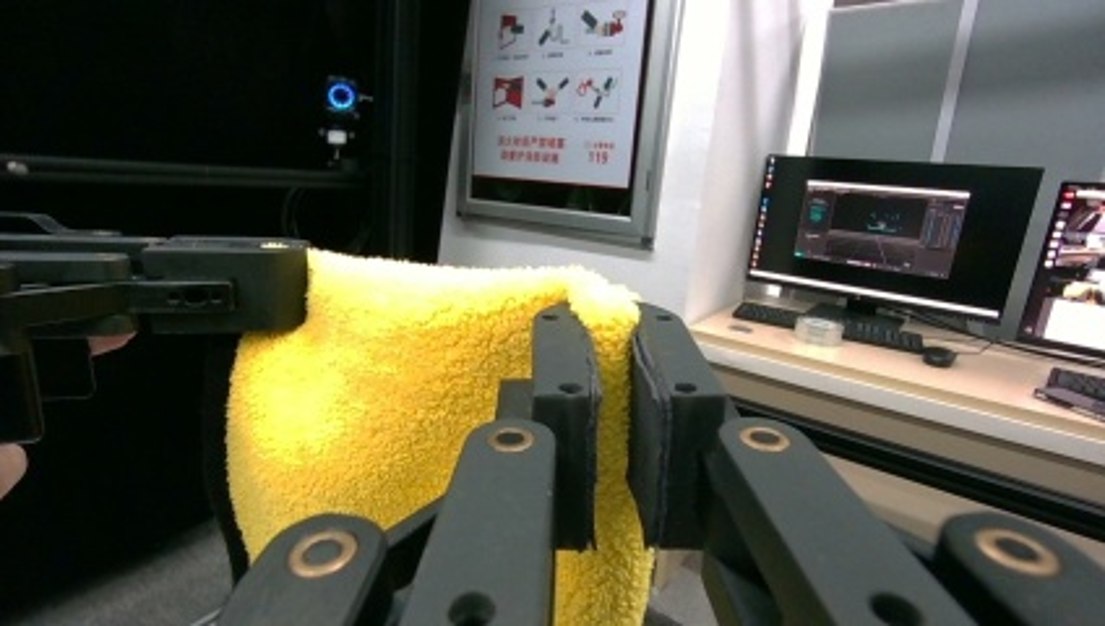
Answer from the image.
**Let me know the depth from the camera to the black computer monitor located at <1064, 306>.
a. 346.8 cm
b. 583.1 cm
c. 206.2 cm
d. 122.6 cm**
d. 122.6 cm

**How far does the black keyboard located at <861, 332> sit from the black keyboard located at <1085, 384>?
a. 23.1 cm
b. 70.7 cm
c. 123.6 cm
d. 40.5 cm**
d. 40.5 cm

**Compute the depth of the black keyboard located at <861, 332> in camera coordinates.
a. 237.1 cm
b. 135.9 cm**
b. 135.9 cm

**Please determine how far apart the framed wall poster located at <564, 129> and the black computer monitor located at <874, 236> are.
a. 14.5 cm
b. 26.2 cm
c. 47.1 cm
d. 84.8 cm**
d. 84.8 cm

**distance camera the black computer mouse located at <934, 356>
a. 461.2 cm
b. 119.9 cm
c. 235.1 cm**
b. 119.9 cm

